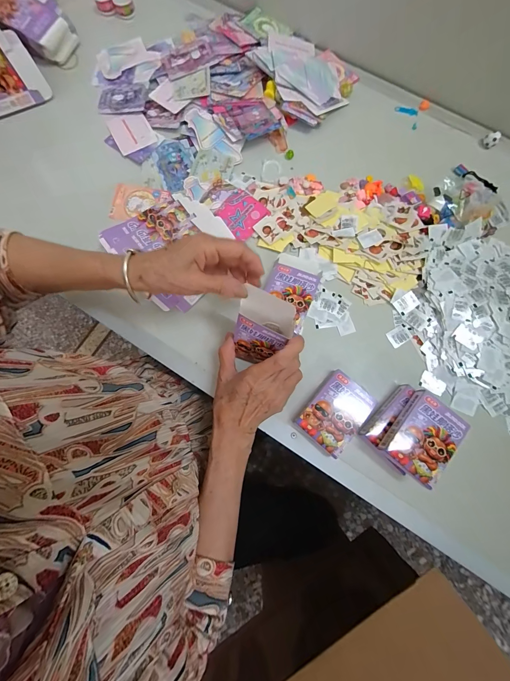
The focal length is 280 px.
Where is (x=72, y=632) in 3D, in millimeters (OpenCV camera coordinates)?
(-110, 175, 170)

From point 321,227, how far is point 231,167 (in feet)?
0.60

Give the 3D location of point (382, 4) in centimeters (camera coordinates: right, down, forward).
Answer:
(20.5, -54.1, 44.4)

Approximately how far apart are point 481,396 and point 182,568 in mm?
416

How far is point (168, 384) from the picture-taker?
1.375 feet

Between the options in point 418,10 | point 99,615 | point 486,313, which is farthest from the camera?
point 418,10

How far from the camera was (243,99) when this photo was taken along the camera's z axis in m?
0.46

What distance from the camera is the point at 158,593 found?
240 mm

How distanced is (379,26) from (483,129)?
25.0cm

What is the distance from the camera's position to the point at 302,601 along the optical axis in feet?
1.97

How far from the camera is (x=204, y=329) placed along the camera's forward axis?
1.330 feet

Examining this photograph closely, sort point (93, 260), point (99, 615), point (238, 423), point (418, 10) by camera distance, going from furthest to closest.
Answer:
point (418, 10) > point (238, 423) > point (93, 260) > point (99, 615)

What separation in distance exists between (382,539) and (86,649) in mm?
652

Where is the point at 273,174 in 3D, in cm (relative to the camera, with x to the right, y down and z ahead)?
(3.1, -27.7, 46.2)

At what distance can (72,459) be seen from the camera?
20.3 centimetres

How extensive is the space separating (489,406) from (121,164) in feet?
2.38

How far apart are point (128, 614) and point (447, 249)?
54.9 cm

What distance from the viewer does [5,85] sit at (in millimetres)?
448

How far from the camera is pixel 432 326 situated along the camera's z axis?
39.4 cm

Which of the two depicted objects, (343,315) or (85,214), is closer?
(343,315)

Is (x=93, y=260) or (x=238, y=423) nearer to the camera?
(x=93, y=260)

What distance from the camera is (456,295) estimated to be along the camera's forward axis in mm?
383
